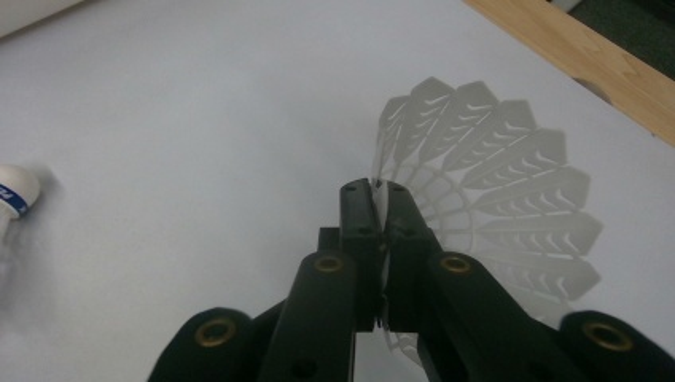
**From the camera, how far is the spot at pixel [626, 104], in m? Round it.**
The camera is 0.29 m from the spot at pixel [626, 104].

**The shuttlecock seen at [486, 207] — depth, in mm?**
About 159 mm from the camera.

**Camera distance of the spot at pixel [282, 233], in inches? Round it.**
8 in.

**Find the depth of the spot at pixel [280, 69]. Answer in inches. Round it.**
About 10 in.

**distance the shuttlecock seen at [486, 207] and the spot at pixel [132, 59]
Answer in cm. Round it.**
Roughly 24 cm in a straight line.

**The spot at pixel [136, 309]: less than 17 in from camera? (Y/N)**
Y

